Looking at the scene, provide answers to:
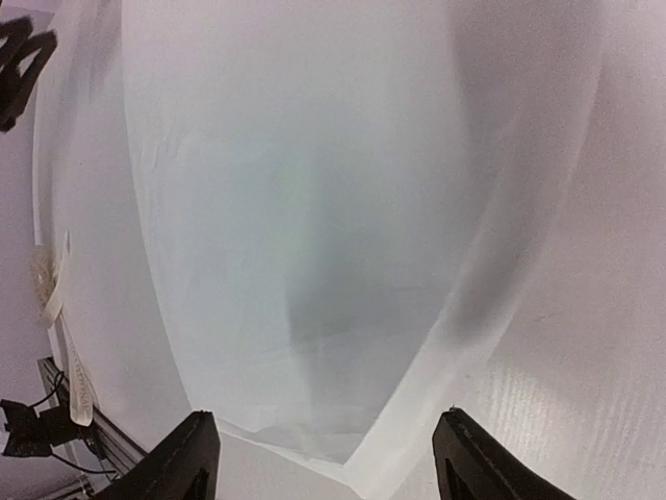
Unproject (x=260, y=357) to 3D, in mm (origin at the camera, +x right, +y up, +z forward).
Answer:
(-37, -62, 198)

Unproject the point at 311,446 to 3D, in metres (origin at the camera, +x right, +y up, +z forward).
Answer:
(-0.008, -0.112, 0.185)

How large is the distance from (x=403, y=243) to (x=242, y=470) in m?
0.209

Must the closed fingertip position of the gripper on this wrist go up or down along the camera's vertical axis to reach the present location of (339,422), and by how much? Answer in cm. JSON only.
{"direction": "down", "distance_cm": 3.8}

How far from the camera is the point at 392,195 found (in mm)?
143

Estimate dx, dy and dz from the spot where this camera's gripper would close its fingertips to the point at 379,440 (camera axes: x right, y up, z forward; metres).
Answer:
(0.024, -0.042, 0.065)

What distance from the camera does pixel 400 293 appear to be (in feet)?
0.479

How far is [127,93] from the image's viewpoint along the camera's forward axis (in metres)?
0.261

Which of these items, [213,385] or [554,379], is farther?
[213,385]

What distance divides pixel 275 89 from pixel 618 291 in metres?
0.177

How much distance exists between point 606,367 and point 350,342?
0.367 feet

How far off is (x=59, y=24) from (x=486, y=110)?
702 mm

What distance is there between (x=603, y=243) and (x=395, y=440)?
0.125 m

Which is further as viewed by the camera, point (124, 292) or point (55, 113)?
point (55, 113)

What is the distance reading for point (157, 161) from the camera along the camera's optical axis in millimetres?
237

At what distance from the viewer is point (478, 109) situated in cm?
11.9

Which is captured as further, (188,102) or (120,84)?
(120,84)

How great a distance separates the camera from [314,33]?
0.502ft

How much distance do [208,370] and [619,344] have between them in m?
0.235

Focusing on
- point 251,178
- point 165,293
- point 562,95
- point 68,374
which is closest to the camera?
point 562,95

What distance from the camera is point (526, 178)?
4.44 inches

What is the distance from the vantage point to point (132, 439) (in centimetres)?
35.3

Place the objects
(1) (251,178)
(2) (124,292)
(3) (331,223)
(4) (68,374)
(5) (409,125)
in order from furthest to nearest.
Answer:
(4) (68,374)
(2) (124,292)
(1) (251,178)
(3) (331,223)
(5) (409,125)

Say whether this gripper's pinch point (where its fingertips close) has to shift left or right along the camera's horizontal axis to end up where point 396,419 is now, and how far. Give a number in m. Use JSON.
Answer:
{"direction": "right", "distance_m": 0.031}

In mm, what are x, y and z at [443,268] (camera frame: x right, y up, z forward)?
(46, -7, 134)

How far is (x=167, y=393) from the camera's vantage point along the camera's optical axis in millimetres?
272

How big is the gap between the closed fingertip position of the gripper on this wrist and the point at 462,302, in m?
0.070
